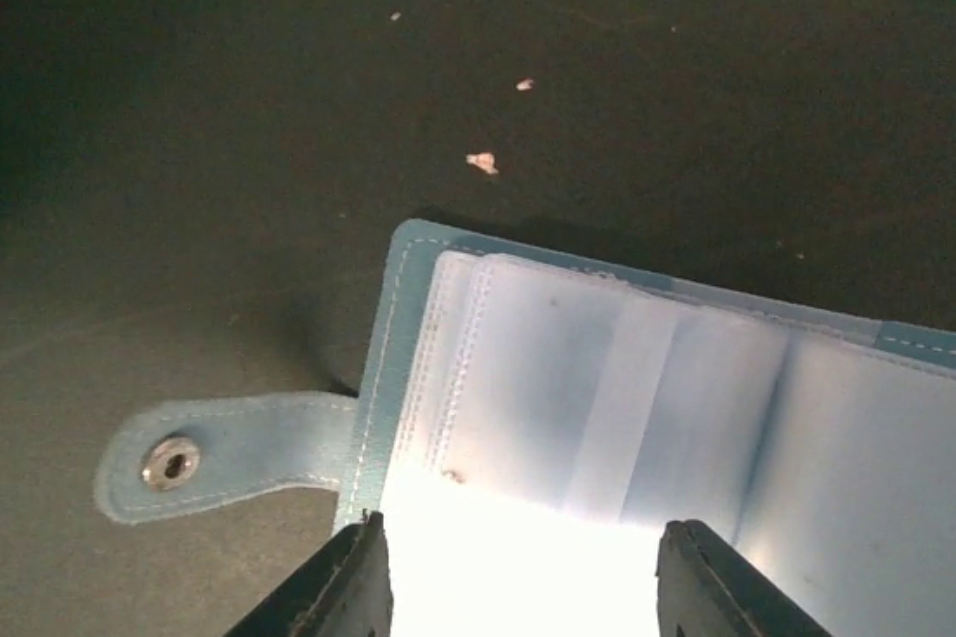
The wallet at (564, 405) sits 38 millimeters from the gripper's fingertips.
